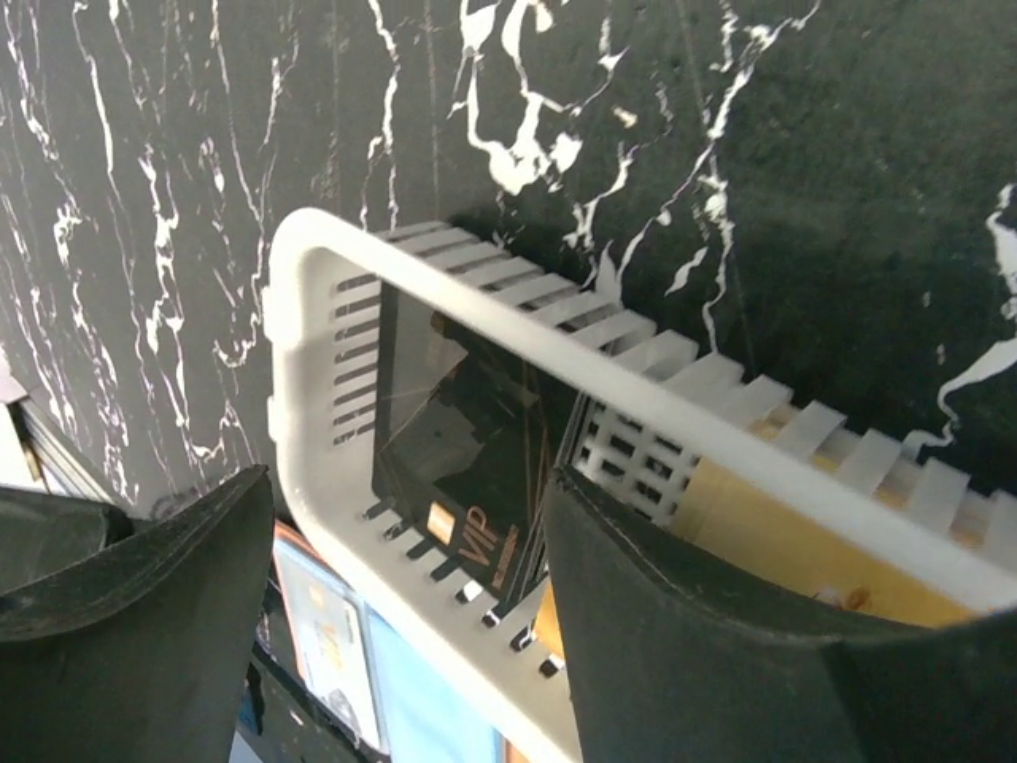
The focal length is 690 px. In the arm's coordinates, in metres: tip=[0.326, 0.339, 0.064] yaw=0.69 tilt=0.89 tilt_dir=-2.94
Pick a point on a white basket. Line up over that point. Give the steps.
White basket: at (674, 409)
Spot straight below the gripper: (488, 432)
Offset right in the image ~ 0.052 m
Offset up in the image ~ 0.038 m
Image right, in the arm's axes = (cos(yaw), sin(yaw)) = (cos(0.69), sin(0.69)) = (0.771, 0.637)
Image up, in the arm's axes = (-sin(yaw), cos(yaw)) = (-0.637, 0.771)
Move = offset right * image right + offset up * image up = 0.052 * (0.771, 0.637) + 0.038 * (-0.637, 0.771) = (0.016, 0.062) m
Target = tip + move = (0.326, 0.339) + (0.016, 0.062) = (0.342, 0.401) m
Length of the move = sqrt(0.016**2 + 0.062**2) = 0.064 m
Lined up already (within 0.02 m)? 0.064 >= 0.02, so no
